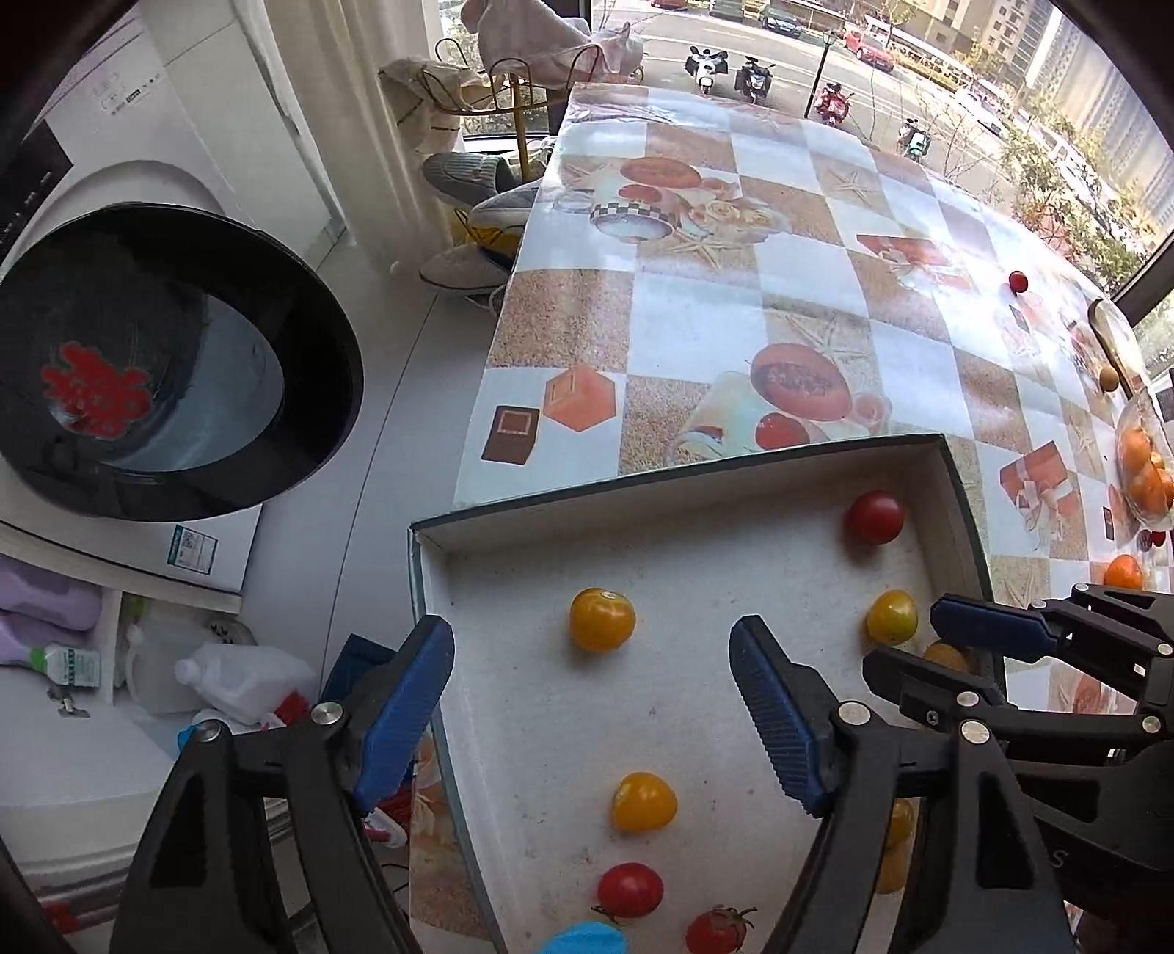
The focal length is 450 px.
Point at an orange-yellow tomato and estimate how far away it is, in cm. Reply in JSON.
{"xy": [602, 621], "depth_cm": 14.5}
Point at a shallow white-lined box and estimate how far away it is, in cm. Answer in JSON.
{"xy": [660, 483], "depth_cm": 14.6}
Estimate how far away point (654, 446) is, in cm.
18.0
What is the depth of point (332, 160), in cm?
56.3
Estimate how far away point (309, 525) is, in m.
0.733
